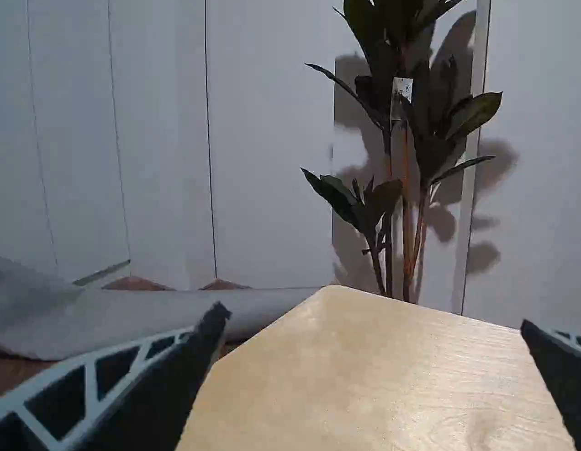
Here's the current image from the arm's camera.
the point at (541, 312) distance from lens:
5.0 ft
Euclidean the point at (130, 141)–the point at (508, 414):
7.2 ft
camera proximity the point at (439, 131) vs the point at (168, 73):
the point at (439, 131)
distance the point at (111, 125) to the point at (439, 131):
5.4 ft
which farther the point at (130, 141) vs the point at (508, 414):
the point at (130, 141)
